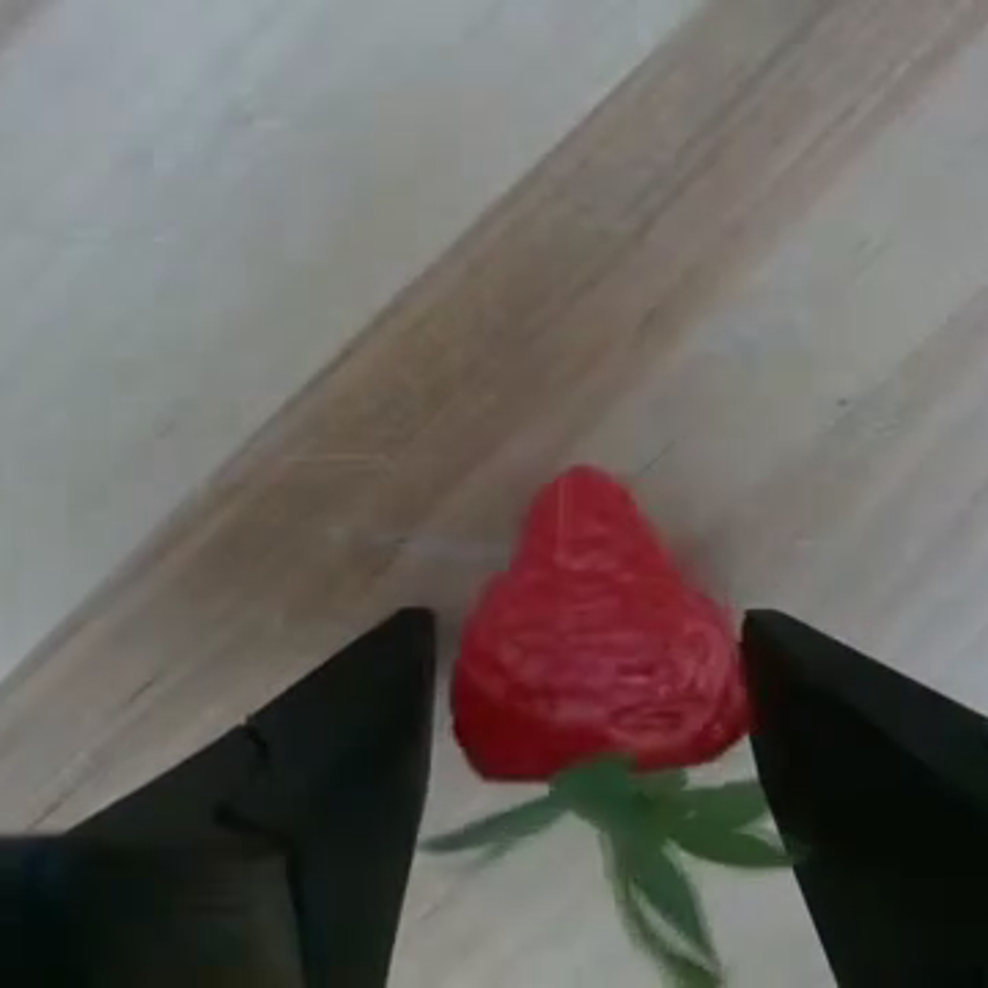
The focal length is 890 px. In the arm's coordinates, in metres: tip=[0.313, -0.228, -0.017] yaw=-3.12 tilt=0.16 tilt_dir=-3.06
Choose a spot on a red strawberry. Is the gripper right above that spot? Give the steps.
Red strawberry: at (599, 673)
Where the gripper would land: (593, 658)
Gap right in the image ≈ -0.007 m
Gap up in the image ≈ 0.014 m
Image right, in the arm's axes = (cos(yaw), sin(yaw)) = (cos(-3.12), sin(-3.12)) = (-1.000, -0.022)
Image up, in the arm's axes = (-sin(yaw), cos(yaw)) = (0.022, -1.000)
Move = gap right · image right + gap up · image up = -0.007 · (-1.000, -0.022) + 0.014 · (0.022, -1.000) = (0.007, -0.014) m
Target = tip + move = (0.313, -0.228) + (0.007, -0.014) = (0.320, -0.242) m
Length of the move = √(0.007² + (-0.014)²) = 0.016 m
Lined up (within 0.02 m)? 0.016 < 0.02, so yes
